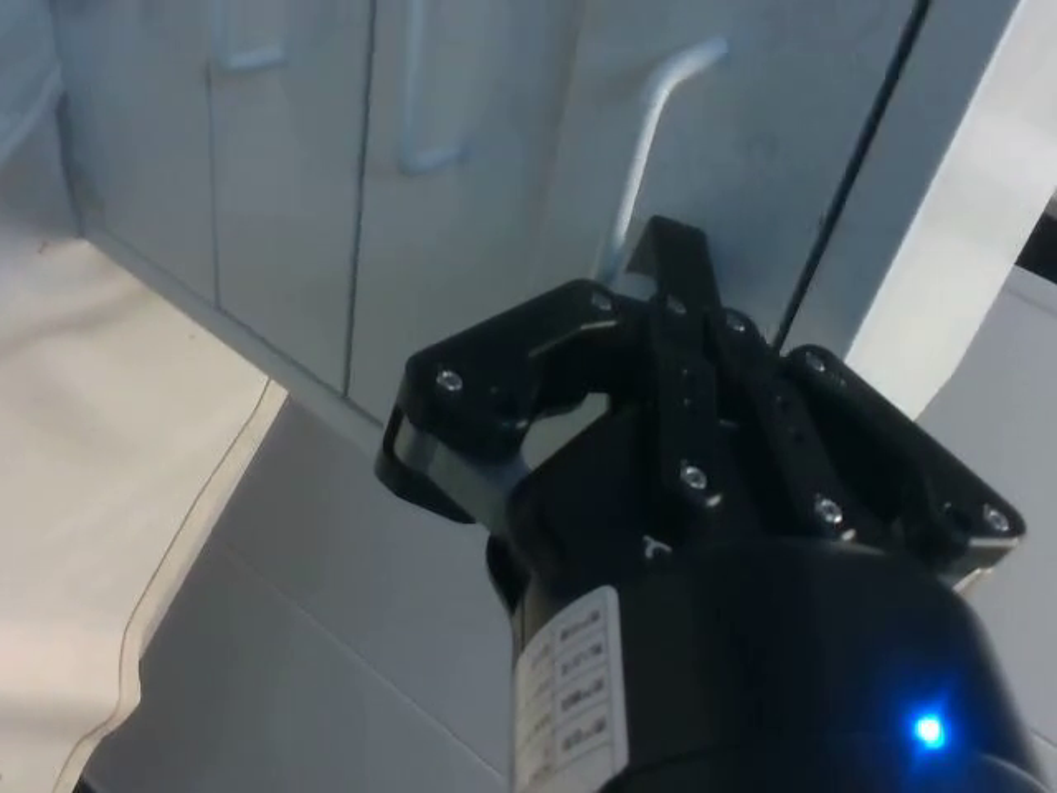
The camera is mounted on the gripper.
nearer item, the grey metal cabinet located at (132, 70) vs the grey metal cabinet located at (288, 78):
The grey metal cabinet located at (288, 78).
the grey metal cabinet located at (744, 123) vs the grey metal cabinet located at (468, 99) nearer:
The grey metal cabinet located at (744, 123).
